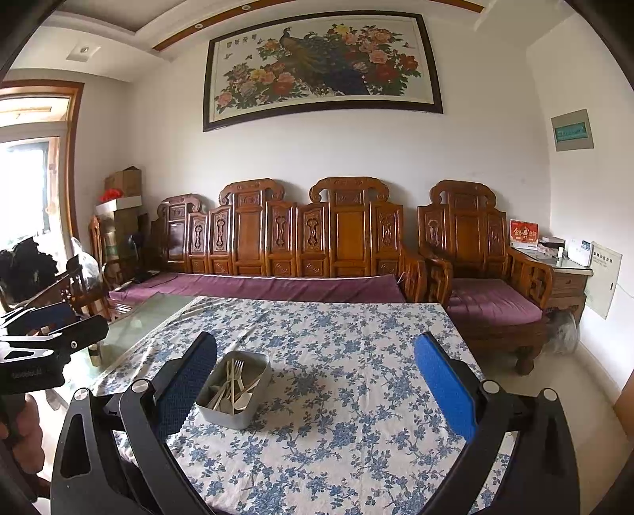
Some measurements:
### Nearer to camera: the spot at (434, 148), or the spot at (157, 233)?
The spot at (434, 148)

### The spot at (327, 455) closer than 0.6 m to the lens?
Yep

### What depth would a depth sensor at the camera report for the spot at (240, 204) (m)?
~1.69 m

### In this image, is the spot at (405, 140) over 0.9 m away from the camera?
Yep

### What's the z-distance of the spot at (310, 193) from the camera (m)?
~1.60 m

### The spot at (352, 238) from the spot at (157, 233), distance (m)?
~1.70 m

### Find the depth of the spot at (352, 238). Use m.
~1.57 m

